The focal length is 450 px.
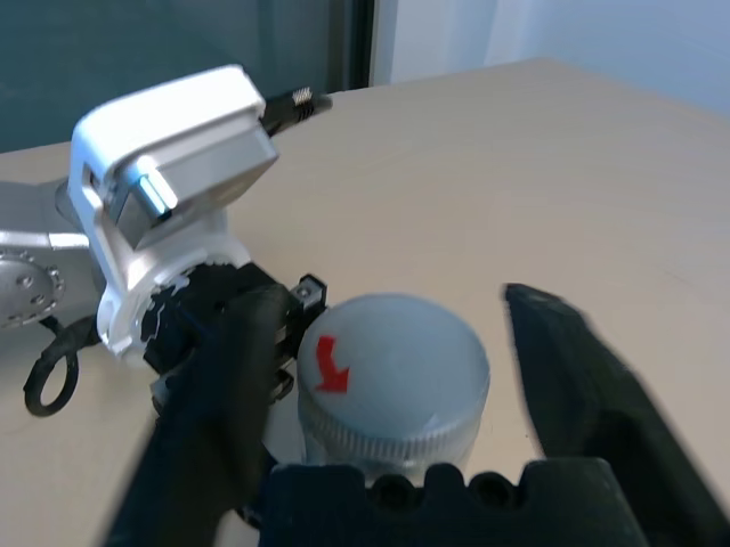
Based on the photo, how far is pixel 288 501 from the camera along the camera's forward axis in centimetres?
5.9

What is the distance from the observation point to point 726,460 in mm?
312

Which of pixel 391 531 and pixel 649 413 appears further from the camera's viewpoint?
pixel 649 413

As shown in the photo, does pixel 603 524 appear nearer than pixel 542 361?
Yes

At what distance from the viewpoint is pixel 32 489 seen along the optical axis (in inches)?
10.77

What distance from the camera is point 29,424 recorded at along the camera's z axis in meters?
0.304

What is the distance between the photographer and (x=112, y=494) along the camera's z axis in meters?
0.272

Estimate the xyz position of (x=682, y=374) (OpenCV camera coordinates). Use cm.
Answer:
(26.9, 8.4, 36.8)

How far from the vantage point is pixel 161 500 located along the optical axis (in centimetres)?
6.4

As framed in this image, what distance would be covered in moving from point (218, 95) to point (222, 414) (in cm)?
10.7

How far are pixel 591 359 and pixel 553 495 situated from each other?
3.9 cm

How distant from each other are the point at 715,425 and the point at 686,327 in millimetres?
105

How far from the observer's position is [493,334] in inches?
14.86

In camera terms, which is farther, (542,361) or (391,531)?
(542,361)

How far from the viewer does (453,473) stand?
0.064 m

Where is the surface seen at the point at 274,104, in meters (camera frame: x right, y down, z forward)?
(-0.033, -0.066, 0.176)
